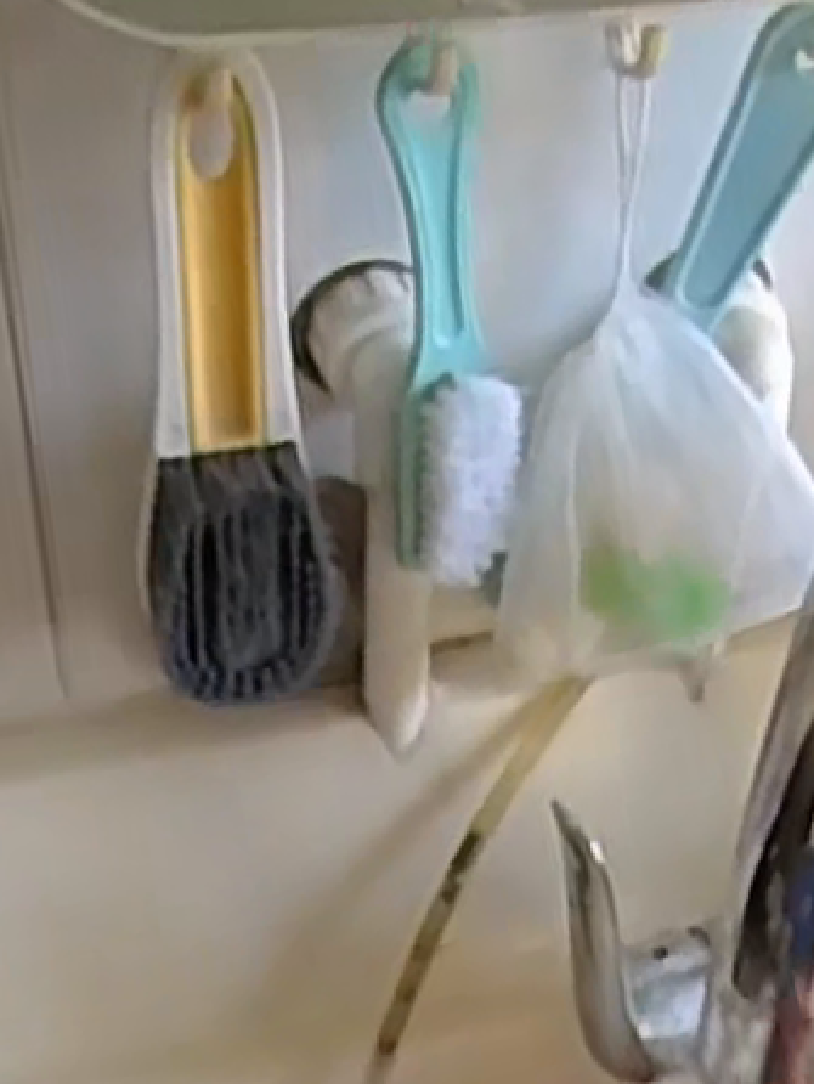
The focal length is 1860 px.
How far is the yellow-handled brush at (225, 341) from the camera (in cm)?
48.3
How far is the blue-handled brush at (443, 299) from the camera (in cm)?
49.1
